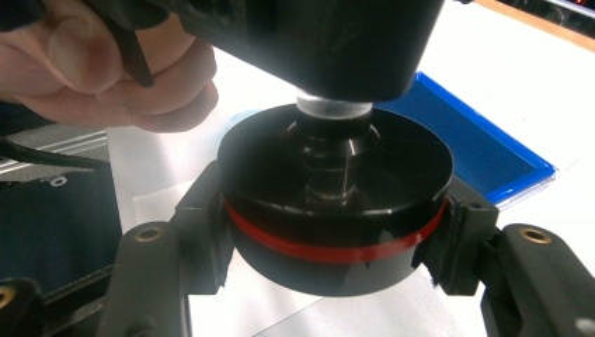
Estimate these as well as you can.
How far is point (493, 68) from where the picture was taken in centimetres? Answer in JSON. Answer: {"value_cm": 31.5}
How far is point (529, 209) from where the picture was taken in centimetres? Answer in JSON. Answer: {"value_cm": 19.4}
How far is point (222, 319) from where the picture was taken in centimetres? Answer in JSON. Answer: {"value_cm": 14.6}
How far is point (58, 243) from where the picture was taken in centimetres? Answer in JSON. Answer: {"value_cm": 22.4}
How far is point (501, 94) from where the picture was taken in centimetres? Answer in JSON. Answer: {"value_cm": 28.2}
